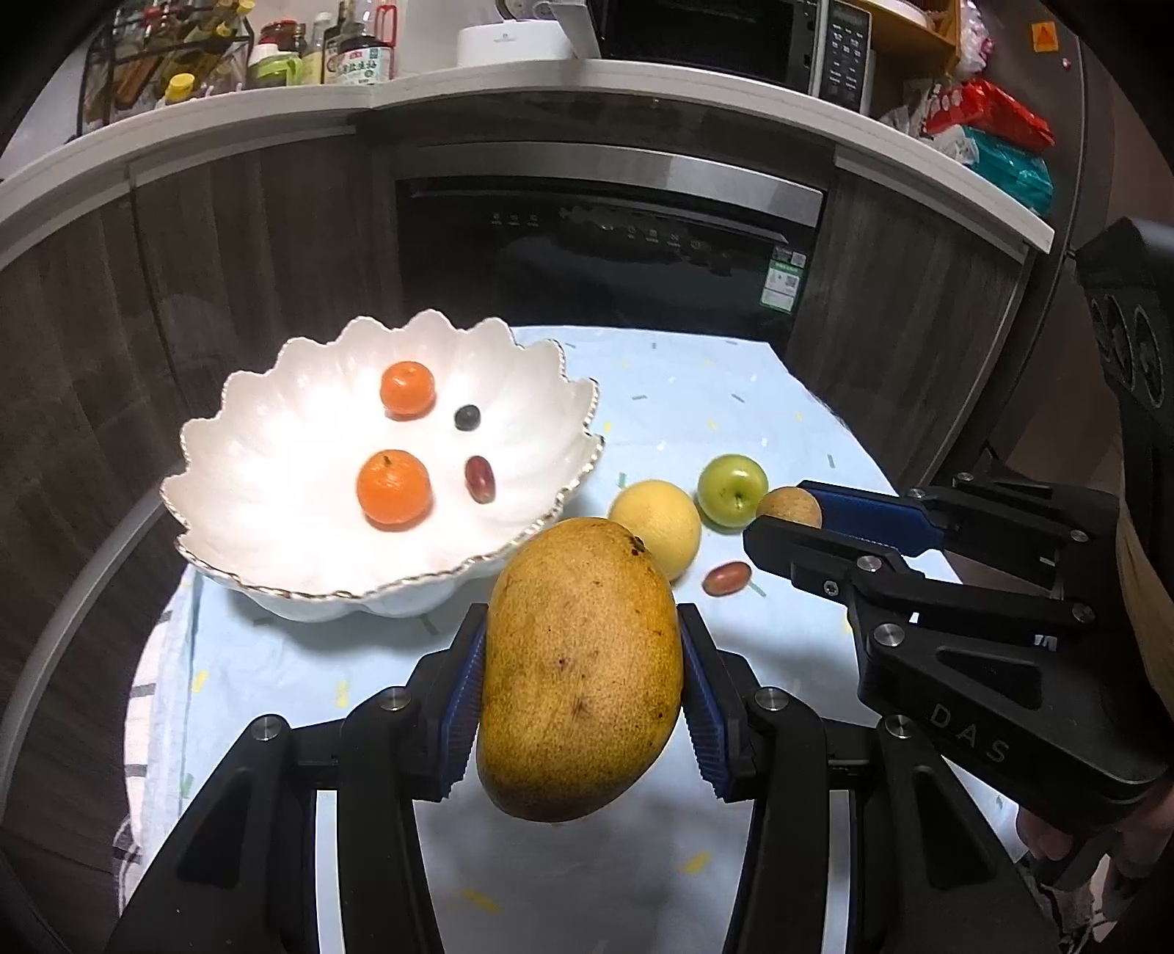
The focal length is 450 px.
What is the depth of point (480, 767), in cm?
8.9
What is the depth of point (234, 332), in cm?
38.8
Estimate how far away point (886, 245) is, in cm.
39.9
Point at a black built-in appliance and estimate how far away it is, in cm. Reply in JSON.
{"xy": [608, 249], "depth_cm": 52.2}
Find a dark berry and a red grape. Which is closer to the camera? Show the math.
Dark berry: pixel (467, 416), depth ≈ 32.8 cm
Red grape: pixel (481, 478), depth ≈ 27.8 cm
Compare the depths: 27.8 < 32.8
Closer to the camera: red grape
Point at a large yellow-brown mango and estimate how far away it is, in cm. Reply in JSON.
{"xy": [579, 668], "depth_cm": 8.8}
